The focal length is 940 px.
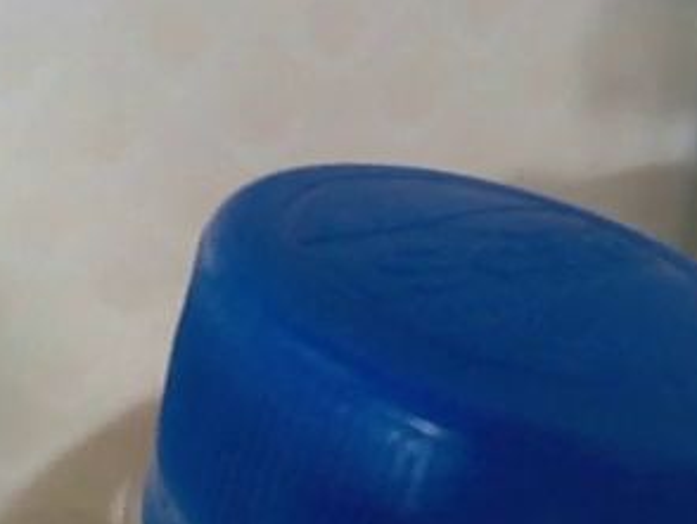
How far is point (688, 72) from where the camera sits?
0.436 metres

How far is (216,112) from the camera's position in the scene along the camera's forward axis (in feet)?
1.232

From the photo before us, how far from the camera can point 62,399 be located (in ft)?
1.364

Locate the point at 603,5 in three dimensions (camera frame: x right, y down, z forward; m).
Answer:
(0.107, -0.107, 0.407)

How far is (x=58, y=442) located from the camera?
16.77 inches

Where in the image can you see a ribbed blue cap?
(468, 465)

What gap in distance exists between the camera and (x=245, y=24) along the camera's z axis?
362 millimetres

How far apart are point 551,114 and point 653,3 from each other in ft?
0.202

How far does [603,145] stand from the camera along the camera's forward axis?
0.442 metres

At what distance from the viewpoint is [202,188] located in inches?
15.29

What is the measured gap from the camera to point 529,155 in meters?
0.432

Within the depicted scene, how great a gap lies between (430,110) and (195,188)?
10.5 centimetres

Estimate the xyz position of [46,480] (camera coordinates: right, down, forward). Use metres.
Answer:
(-0.098, 0.071, 0.293)

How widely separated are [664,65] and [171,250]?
23.4cm
